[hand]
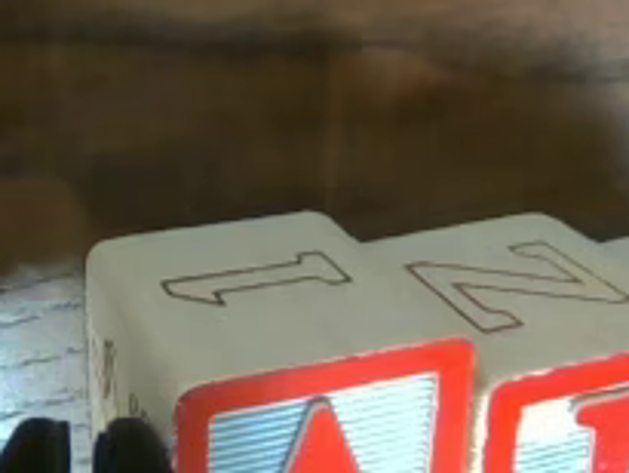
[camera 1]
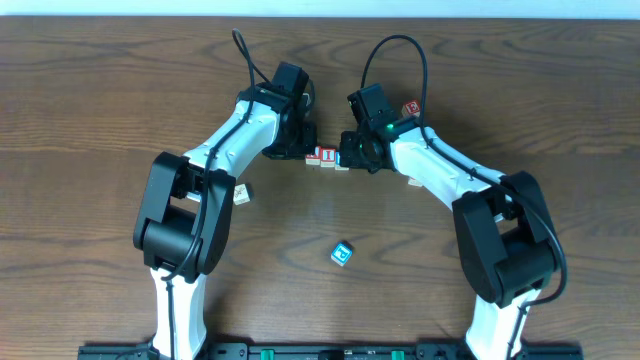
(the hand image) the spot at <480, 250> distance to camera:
12 cm.
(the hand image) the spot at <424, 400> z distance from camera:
10 cm.
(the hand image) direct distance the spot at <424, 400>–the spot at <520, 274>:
3 cm.
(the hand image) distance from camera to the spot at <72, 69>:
10 cm.
